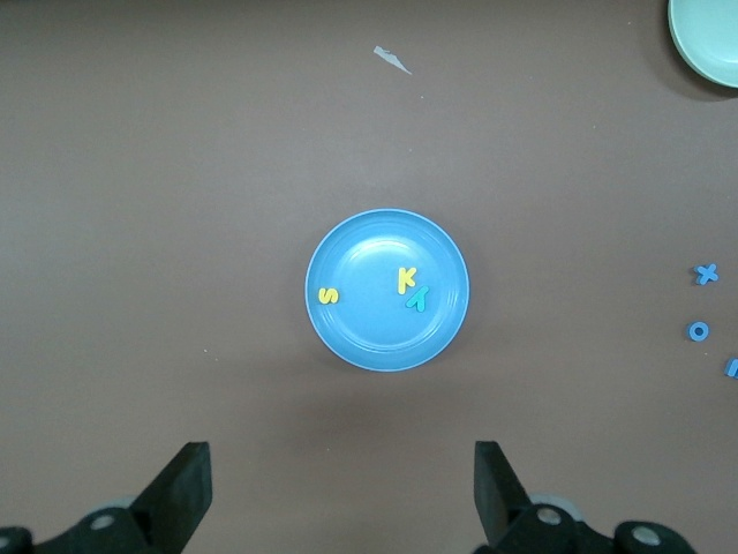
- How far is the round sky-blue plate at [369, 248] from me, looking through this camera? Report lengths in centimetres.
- Estimated at 55.2 cm.
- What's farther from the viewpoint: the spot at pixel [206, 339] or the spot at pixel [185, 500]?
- Probably the spot at pixel [206, 339].
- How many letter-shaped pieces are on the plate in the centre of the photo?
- There are three letter-shaped pieces on the central plate.
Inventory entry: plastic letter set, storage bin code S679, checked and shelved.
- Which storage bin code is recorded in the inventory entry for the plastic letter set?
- S679
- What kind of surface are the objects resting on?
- A plain, flat grey-brown surface
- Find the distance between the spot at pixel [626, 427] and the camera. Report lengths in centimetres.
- It's 58.2 cm away.
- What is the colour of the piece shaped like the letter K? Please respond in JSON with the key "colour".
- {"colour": "yellow"}
